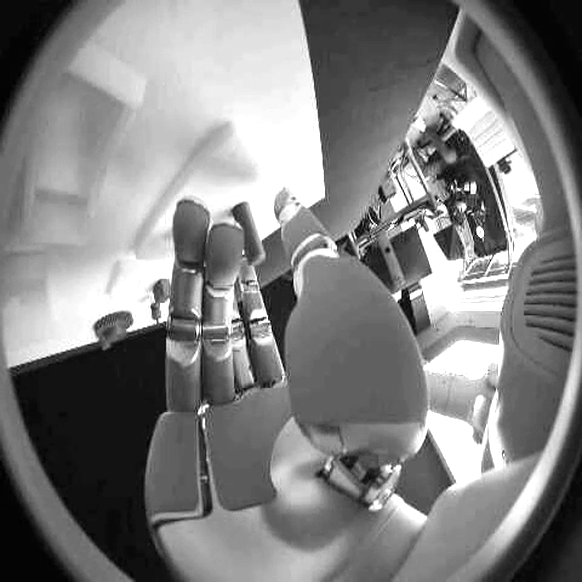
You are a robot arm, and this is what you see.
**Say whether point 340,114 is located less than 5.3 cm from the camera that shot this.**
No

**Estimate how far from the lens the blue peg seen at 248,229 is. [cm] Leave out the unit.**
12.1

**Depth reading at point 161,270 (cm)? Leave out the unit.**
13.6

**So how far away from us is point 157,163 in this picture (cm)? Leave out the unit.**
5.9

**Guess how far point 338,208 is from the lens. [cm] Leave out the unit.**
28.8

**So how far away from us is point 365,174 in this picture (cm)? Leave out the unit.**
20.2

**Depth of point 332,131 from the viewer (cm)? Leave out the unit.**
10.7

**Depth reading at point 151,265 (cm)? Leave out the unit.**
12.2

